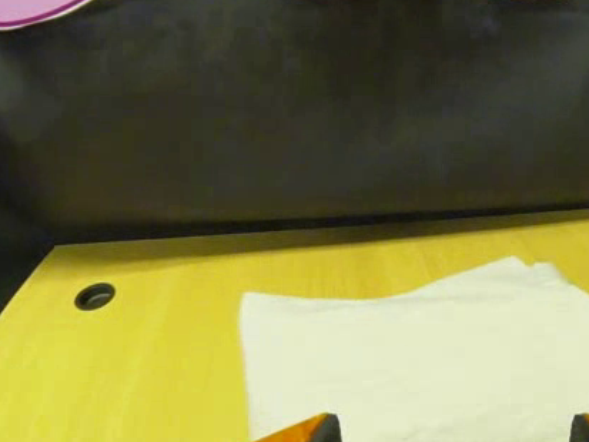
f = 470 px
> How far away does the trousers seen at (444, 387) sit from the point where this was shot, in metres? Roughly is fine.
0.28 m
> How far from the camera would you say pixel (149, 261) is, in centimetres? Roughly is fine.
54 cm
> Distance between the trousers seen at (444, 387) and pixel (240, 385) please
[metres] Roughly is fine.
0.17 m
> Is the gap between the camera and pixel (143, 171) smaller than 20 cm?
No
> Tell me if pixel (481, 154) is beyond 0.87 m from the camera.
No
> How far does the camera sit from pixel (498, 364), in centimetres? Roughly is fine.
28 cm
